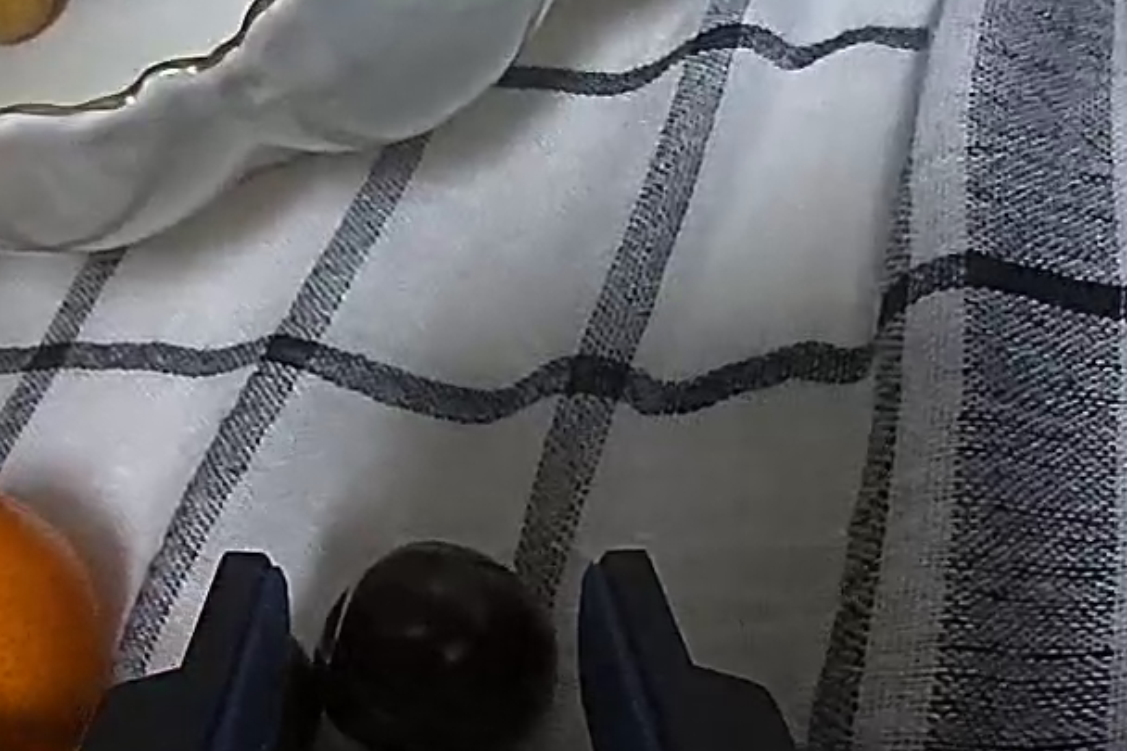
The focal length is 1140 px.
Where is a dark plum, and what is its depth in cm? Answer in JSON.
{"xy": [440, 648], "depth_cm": 11.7}
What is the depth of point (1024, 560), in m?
0.110
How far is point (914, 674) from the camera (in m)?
0.104
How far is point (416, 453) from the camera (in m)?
0.158
